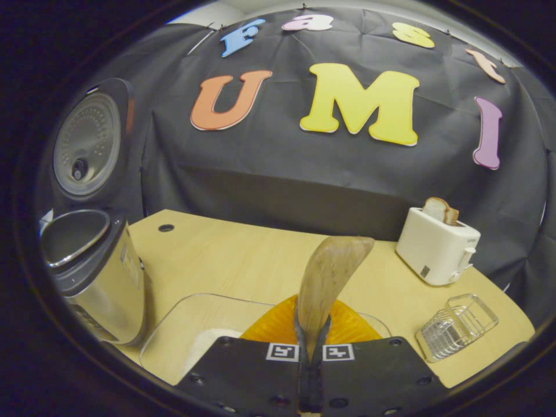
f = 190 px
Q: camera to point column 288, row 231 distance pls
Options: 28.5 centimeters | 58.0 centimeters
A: 58.0 centimeters
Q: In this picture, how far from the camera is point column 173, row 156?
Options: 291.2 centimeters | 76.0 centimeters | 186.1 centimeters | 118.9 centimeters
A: 76.0 centimeters
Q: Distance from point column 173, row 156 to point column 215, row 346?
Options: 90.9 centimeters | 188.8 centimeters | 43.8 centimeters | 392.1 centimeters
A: 90.9 centimeters
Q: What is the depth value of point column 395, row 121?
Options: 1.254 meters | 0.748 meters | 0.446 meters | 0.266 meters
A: 0.446 meters
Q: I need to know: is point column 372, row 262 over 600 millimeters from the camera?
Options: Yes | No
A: No
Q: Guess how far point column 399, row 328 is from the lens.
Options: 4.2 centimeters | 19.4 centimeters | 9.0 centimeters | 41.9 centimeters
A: 19.4 centimeters
